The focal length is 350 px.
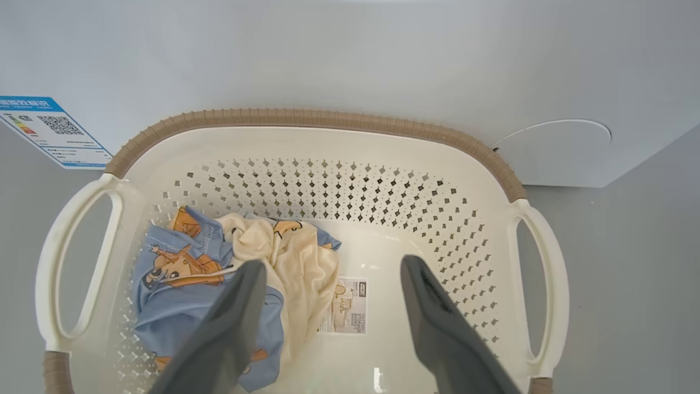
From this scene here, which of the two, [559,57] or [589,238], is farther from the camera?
[589,238]

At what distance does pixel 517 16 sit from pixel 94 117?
29.9 centimetres

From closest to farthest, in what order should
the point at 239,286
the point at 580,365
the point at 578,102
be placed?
the point at 239,286 < the point at 578,102 < the point at 580,365

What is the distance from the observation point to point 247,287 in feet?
0.283

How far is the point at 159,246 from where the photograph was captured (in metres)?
0.251

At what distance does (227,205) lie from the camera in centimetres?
31.0

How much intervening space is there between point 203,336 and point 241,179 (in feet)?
0.771

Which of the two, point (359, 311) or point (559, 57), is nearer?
point (559, 57)

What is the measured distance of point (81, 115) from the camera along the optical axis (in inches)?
10.17

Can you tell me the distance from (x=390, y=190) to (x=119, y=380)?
242mm

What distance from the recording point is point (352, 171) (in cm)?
29.5

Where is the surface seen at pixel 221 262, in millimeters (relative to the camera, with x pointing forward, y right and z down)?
(266, -99, 51)

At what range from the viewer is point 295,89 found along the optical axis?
0.240m

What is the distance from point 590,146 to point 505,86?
12.8cm

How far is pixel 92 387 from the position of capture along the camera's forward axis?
190mm

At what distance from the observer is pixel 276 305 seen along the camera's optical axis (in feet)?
0.875

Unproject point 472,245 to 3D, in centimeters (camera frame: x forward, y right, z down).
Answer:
(27.8, 9.7, 3.8)

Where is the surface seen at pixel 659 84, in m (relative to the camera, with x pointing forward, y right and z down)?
(0.235, 0.211, -0.077)

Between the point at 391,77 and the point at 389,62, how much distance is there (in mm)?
14

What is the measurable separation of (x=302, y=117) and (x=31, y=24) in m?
0.165

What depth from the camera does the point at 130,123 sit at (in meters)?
0.269

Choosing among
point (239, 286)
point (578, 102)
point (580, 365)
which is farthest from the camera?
point (580, 365)

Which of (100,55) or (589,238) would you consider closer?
(100,55)
